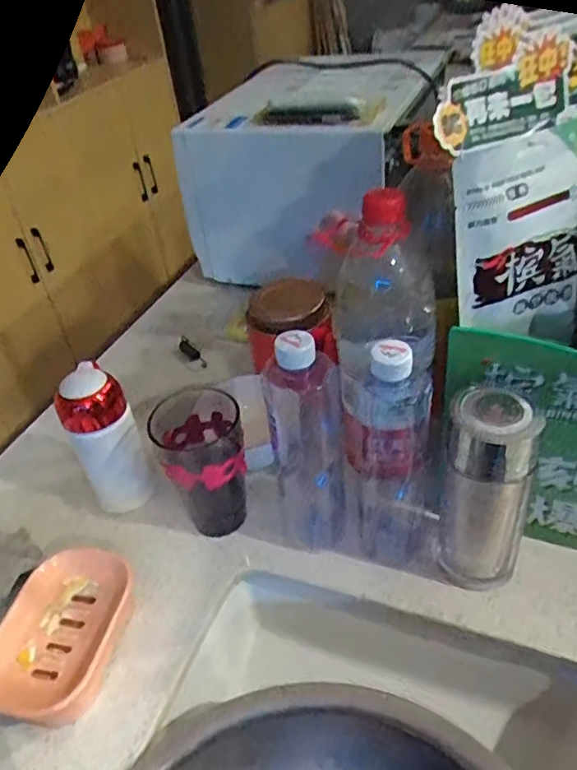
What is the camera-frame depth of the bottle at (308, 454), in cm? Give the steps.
Edge pixels: (299, 330), (313, 550)
True span parallel to the image plane ≈ 19.9 cm
Apparent span = √((313 - 299)² + (550 - 330)²) = 220 px
Focal length ≈ 610 px
Distance = focal length × true span / apparent span = 610 × 19.9 / 220 = 55.2 cm
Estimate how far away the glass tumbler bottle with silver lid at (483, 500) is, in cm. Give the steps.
Edge pixels: (502, 389), (462, 586)
True span parallel to the image plane ≈ 17.0 cm
Apparent span = √((502 - 462)² + (586 - 389)²) = 201 px
Distance = focal length × true span / apparent span = 610 × 17.0 / 201 = 51.6 cm
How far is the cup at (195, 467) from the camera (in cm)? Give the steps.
Edge pixels: (180, 390), (237, 530)
True span parallel to the image plane ≈ 15.1 cm
Apparent span = √((237 - 180)² + (530 - 390)²) = 151 px
Distance = focal length × true span / apparent span = 610 × 15.1 / 151 = 61.0 cm
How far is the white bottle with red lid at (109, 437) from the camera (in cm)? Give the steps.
Edge pixels: (76, 365), (141, 506)
True span parallel to the image plane ≈ 15.9 cm
Apparent span = √((141 - 76)² + (506 - 365)²) = 155 px
Distance = focal length × true span / apparent span = 610 × 15.9 / 155 = 62.6 cm
